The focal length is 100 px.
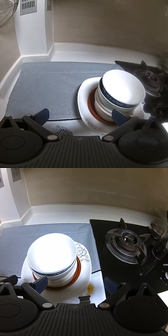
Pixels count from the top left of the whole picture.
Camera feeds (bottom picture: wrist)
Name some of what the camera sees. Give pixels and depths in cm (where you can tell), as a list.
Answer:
- plate [83,266]: 28.3 cm
- black gas hob [127,245]: 34.9 cm
- glass jar [166,241]

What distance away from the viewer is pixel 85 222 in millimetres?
492

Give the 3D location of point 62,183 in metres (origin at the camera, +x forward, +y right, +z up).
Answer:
(0.417, -0.110, 0.375)

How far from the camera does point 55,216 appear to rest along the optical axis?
51.6 centimetres

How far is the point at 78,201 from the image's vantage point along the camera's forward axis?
1.695 feet

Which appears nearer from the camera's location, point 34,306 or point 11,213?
point 34,306

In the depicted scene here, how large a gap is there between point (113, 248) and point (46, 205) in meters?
0.451

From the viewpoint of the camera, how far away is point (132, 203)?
0.510 metres

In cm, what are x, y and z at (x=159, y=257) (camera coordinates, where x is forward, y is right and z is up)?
(36.7, 37.0, -2.4)

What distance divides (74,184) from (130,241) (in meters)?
0.406

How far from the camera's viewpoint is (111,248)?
378 millimetres

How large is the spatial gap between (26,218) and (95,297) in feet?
1.748

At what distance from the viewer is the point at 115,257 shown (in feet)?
1.163

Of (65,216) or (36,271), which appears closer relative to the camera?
(36,271)

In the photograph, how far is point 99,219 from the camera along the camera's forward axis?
51.0 centimetres

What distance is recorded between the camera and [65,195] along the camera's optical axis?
0.477 meters

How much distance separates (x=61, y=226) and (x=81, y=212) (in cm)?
18.3

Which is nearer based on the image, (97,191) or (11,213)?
(11,213)
